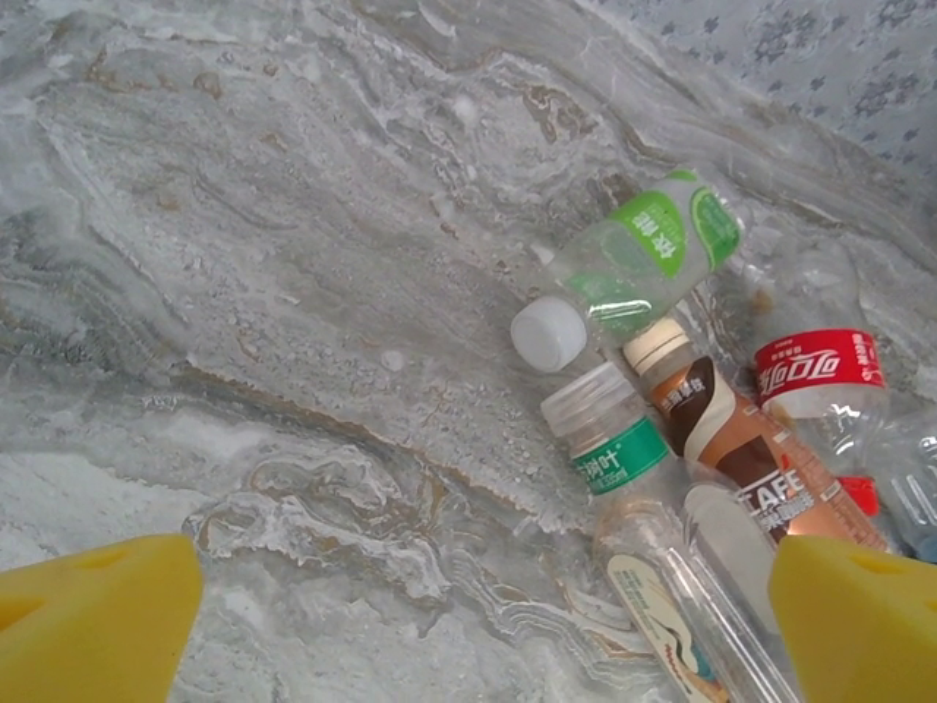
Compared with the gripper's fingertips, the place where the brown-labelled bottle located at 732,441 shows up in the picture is higher.
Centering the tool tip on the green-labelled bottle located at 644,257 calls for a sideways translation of 7.6 centimeters right.
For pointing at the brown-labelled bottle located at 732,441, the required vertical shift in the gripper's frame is down.
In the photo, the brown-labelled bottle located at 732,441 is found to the right of the gripper.
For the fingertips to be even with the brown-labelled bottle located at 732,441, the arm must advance 15.6 centimeters.
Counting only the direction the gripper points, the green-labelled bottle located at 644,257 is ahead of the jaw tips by 19.4 centimeters.
